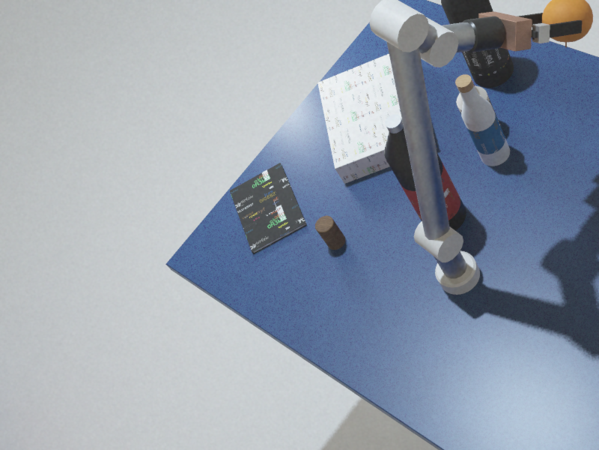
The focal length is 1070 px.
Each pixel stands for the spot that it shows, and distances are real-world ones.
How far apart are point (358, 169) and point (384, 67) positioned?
0.249 meters

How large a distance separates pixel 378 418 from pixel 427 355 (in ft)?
3.473

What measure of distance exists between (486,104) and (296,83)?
187.3cm

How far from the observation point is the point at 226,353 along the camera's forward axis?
3.307m

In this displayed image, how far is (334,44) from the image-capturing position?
3865mm

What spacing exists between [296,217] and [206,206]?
4.809 feet

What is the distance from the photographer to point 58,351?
11.790 ft

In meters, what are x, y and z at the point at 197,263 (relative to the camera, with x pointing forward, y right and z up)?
(2.307, -0.220, -0.083)

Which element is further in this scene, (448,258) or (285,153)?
(285,153)

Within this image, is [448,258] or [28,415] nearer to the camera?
[448,258]

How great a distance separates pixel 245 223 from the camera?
230.1cm

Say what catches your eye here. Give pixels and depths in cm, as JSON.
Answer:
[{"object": "box", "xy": [359, 117], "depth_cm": 227.0}, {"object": "book", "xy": [267, 208], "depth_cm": 229.9}]

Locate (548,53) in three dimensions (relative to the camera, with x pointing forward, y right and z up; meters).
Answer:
(2.232, 0.519, 0.357)

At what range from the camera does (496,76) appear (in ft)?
7.275

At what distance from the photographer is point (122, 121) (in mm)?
4108

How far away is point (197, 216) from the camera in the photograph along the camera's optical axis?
3.675 meters

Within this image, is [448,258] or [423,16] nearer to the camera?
[423,16]

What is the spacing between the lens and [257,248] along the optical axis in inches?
88.59
